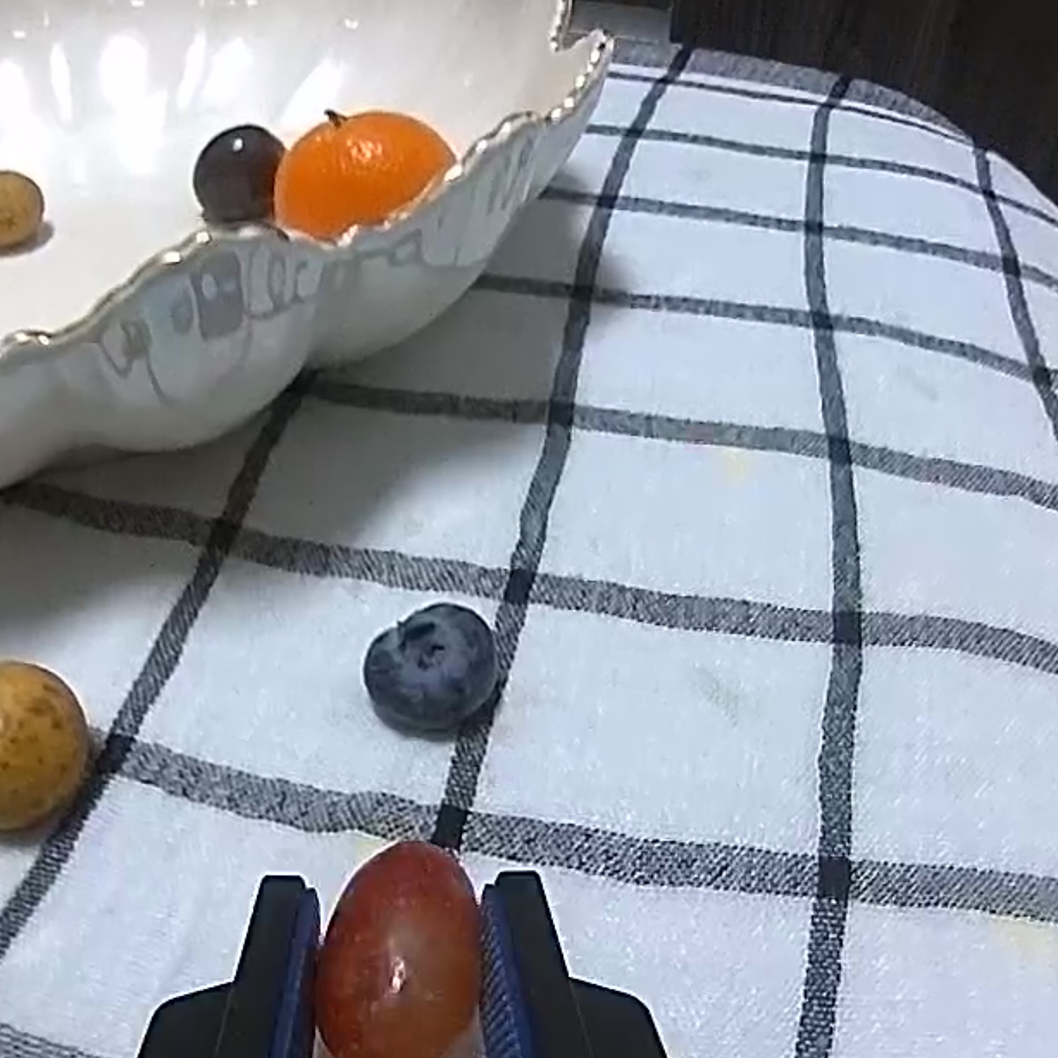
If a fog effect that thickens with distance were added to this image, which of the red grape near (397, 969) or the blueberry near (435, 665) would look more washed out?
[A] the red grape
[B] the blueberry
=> [B]
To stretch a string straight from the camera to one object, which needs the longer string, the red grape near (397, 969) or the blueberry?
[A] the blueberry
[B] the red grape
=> [A]
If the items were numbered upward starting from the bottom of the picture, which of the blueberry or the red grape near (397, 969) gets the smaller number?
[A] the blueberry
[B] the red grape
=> [B]
